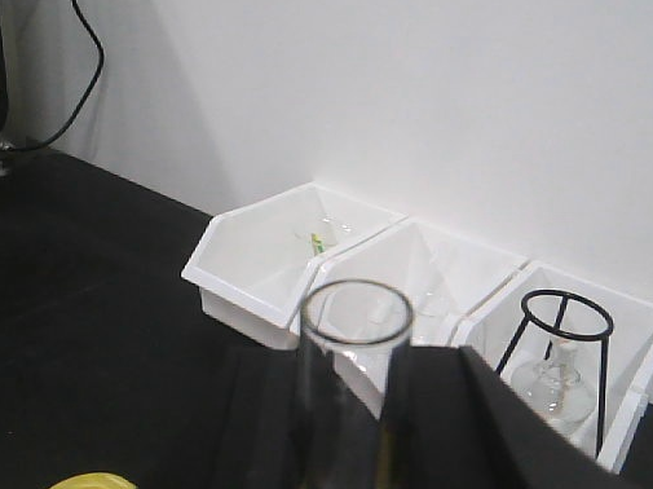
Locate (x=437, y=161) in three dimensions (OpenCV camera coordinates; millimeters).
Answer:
(131, -98, 742)

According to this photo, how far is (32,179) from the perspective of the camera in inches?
42.41

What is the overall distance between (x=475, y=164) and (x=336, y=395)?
648mm

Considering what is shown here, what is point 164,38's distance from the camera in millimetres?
955

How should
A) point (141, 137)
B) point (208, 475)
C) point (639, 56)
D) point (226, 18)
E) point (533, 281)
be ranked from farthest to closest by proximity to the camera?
point (141, 137) > point (226, 18) > point (533, 281) > point (639, 56) > point (208, 475)

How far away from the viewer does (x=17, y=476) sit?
520 mm

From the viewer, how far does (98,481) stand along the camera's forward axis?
48.2 cm

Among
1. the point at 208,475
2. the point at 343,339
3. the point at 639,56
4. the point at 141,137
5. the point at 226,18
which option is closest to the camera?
the point at 208,475

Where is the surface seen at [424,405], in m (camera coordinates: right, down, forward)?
(0.015, 0.024, 0.096)

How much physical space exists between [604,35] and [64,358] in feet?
2.032

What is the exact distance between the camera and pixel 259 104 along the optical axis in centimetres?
88.4

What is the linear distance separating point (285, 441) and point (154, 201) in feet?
3.266

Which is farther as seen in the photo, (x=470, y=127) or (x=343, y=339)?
(x=470, y=127)

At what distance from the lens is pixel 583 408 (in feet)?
1.911

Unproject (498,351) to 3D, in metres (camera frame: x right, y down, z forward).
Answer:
(0.167, 0.104, 0.619)

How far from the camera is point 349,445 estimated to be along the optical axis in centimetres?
10.1

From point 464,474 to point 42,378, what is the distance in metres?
0.627

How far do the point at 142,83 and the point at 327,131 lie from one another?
1.192ft

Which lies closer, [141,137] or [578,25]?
[578,25]

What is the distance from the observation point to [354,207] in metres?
0.821

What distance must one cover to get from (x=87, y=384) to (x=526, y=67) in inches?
21.29

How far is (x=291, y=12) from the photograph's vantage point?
80.5 centimetres

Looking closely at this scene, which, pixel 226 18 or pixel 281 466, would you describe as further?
pixel 226 18
